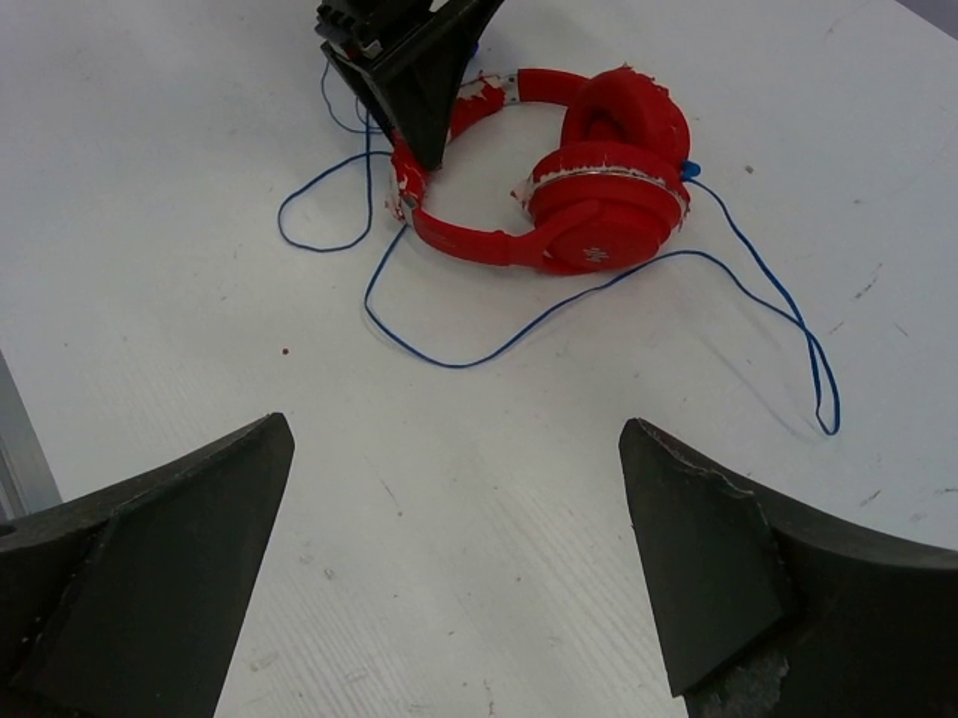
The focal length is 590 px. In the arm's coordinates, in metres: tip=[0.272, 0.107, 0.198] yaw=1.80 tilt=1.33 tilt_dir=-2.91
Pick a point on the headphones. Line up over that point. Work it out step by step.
Headphones: pixel (606, 198)
Spot straight below the gripper: (471, 544)
Error right in the image: about 0.073 m
Error up in the image: about 0.170 m
Image right, in the arm's axes = (cos(yaw), sin(yaw)) = (cos(1.80), sin(1.80)) = (-0.227, 0.974)
Image up, in the arm's axes = (-sin(yaw), cos(yaw)) = (-0.974, -0.227)
Move = error right * image right + error up * image up = 0.073 * (-0.227, 0.974) + 0.170 * (-0.974, -0.227) = (-0.182, 0.033) m
Goal = tip + move = (0.272, 0.107) + (-0.182, 0.033) = (0.090, 0.140) m
Distance to move = sqrt((-0.182)^2 + 0.033^2) = 0.185 m
Lined up to begin with (within 0.02 m)? 0.185 >= 0.02, so no
